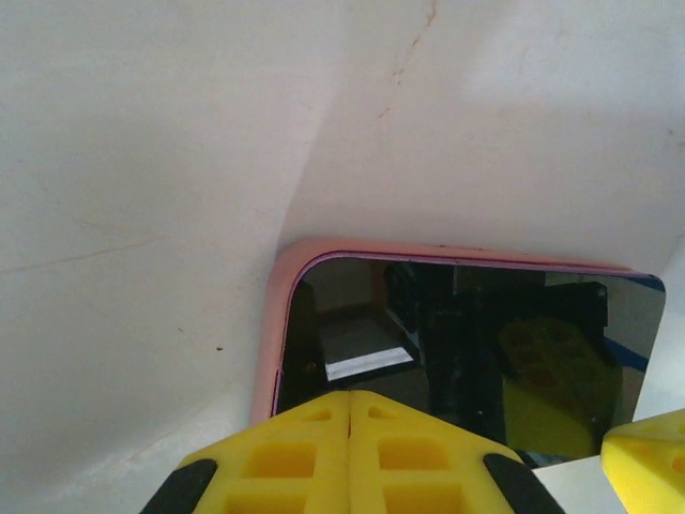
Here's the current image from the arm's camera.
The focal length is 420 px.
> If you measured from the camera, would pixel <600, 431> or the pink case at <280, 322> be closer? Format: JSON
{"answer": "pink case at <280, 322>"}
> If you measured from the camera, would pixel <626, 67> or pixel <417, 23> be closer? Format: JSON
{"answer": "pixel <417, 23>"}
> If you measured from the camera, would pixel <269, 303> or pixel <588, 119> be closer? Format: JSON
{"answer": "pixel <269, 303>"}
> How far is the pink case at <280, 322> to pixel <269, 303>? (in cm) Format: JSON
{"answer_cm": 0.7}
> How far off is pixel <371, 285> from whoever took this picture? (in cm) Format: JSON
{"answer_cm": 10.3}
